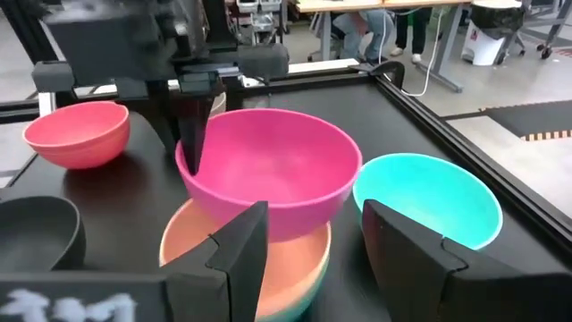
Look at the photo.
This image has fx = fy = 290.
Question: Gripper needs to go left or right to reach the light blue bowl near (x=416, y=182)?
[1] right
[2] left
Answer: 1

Question: The light blue bowl near (x=416, y=182) — depth?
[1] 20.8 in
[2] 14.8 in
Answer: 2

